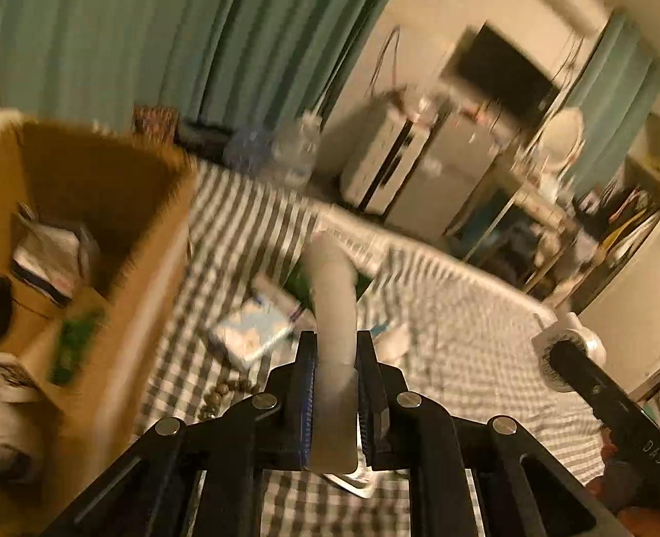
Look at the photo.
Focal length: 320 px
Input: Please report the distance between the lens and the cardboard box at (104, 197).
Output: 0.220 m.
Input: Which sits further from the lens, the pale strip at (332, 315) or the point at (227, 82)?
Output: The point at (227, 82).
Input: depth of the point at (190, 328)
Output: 0.274 m.
